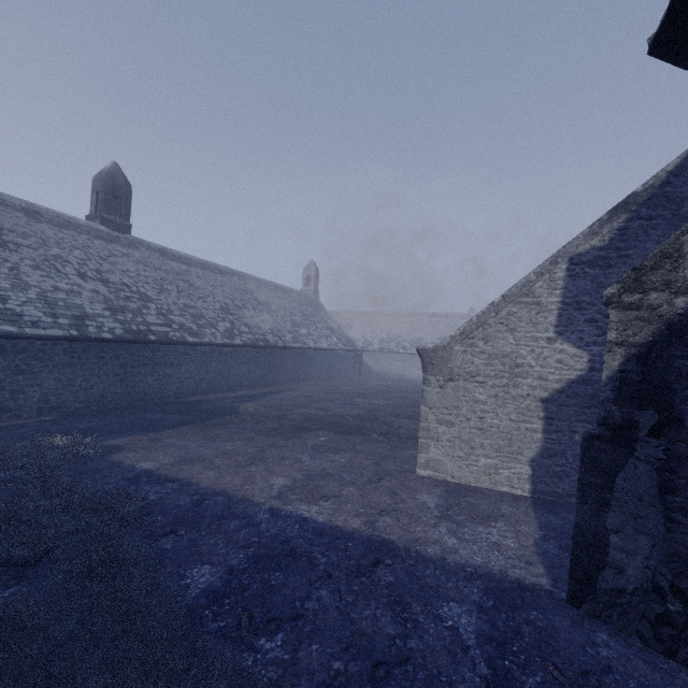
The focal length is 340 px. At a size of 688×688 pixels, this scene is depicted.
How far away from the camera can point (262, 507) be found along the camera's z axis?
659 cm

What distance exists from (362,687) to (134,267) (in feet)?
69.9

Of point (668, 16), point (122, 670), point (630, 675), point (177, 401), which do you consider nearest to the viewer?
point (122, 670)

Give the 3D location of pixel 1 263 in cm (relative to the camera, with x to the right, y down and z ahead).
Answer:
(-1268, -297, 1274)

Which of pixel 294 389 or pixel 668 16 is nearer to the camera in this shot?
pixel 668 16

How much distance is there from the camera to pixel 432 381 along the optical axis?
880 centimetres

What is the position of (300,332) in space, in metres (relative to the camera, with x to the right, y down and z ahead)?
(-3.74, -0.97, 29.55)

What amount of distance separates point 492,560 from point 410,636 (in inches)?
87.1

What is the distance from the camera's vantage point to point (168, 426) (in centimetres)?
1201

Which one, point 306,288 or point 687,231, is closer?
point 687,231

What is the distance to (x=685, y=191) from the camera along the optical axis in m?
7.12

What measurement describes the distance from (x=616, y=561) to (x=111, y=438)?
11.9m

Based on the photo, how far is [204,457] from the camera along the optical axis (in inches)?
360

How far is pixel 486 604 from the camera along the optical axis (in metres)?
4.42

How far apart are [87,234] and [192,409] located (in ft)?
38.2

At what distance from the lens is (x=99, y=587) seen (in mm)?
3721

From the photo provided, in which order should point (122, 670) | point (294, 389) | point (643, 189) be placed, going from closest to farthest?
1. point (122, 670)
2. point (643, 189)
3. point (294, 389)

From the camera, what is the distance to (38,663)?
2.99 meters

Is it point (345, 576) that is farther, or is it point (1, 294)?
point (1, 294)

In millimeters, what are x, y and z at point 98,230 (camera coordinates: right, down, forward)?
(-13723, -6336, 19219)

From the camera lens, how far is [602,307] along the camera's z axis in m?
7.56

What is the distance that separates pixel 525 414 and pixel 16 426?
14.8 metres

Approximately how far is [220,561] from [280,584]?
993mm
